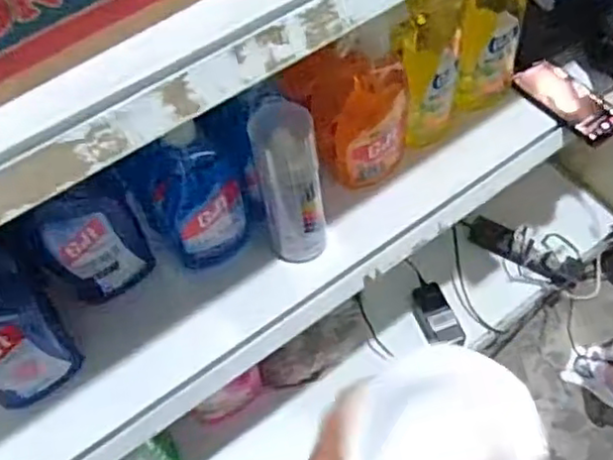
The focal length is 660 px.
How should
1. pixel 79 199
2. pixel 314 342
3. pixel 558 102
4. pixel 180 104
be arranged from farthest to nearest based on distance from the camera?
pixel 314 342 → pixel 558 102 → pixel 79 199 → pixel 180 104

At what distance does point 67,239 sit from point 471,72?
52.2cm

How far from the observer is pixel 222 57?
1.335ft

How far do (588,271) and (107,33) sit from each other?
112.1cm

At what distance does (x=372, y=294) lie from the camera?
4.030 feet

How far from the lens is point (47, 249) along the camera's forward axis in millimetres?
642

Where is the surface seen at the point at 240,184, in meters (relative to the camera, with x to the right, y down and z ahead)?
(-0.071, -0.049, 0.713)

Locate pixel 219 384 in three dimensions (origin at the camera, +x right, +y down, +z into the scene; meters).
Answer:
(-0.098, 0.173, 0.745)

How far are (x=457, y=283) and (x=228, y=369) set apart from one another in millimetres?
653

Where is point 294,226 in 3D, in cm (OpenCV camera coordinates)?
(-1.3, -0.4, 72.1)

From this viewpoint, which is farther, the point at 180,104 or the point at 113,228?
the point at 113,228

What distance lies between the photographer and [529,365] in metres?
1.31

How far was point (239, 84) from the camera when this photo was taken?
1.367ft

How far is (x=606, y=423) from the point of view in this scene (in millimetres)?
1232

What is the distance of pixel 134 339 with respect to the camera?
2.497 ft

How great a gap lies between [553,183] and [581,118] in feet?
1.80

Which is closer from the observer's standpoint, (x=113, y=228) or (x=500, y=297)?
(x=113, y=228)

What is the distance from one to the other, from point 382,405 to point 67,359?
0.53 m

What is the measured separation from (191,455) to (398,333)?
433mm

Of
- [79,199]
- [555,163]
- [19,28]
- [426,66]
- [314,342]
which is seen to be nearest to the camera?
[19,28]

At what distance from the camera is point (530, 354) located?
1.33 m

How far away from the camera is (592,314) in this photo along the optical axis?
1.32m

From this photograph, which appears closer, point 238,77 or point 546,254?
point 238,77
